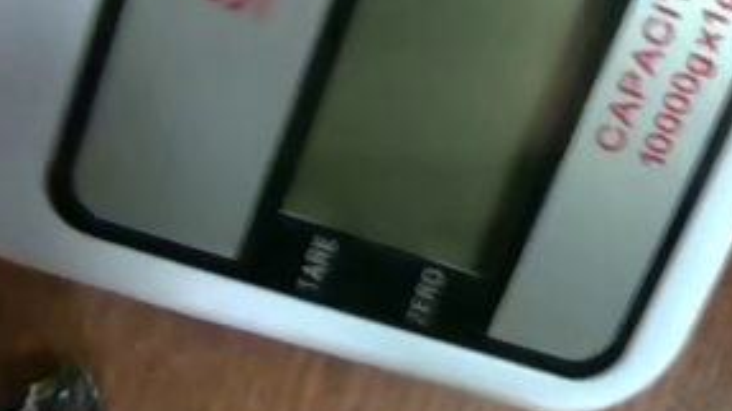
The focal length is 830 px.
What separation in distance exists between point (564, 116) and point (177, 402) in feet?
0.200

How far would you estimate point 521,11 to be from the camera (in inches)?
2.80

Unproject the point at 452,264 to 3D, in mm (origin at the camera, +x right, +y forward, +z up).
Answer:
(8, 79, -5)

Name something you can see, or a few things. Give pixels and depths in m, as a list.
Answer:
- grey display (450, 3): 0.071 m

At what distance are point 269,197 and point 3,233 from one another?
0.023m

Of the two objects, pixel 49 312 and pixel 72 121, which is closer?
pixel 72 121

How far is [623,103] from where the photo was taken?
73mm

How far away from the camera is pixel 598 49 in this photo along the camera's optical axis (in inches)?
2.83

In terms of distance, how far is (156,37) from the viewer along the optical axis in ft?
0.235

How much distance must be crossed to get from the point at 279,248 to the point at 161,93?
0.017 metres

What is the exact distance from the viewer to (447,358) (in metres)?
0.082

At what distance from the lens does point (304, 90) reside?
0.240 ft

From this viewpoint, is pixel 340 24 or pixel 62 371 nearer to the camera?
pixel 340 24

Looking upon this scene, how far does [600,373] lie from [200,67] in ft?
0.157

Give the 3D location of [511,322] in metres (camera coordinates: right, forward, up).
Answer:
(0.014, 0.080, -0.011)

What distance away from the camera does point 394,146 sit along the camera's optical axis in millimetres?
75

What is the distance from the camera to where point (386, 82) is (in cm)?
7.3
